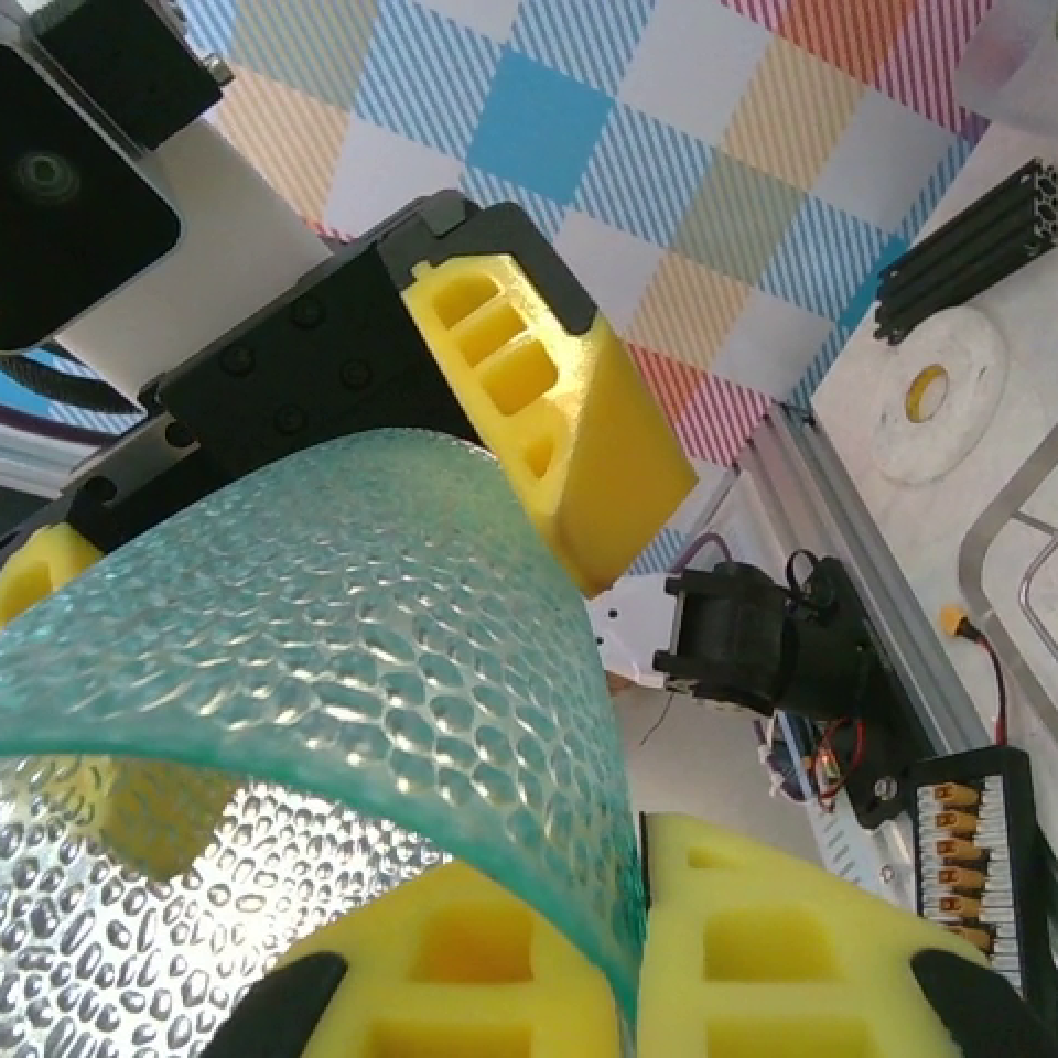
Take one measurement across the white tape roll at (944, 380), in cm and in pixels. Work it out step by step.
Real span ~ 12.2 cm
Edges: (906, 483), (971, 309)
Span in the image = sqrt((971 - 906)**2 + (483 - 309)**2) = 186 px
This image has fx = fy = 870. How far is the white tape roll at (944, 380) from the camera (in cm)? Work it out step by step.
Depth = focal length * real span / span in the image = 870 * 12.2 / 186 = 57.1 cm
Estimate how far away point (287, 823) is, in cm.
12.1
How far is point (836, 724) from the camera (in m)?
0.579
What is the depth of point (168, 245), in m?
0.149
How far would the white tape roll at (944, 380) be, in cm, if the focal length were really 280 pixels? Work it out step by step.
Depth = focal length * real span / span in the image = 280 * 12.2 / 186 = 18.4 cm
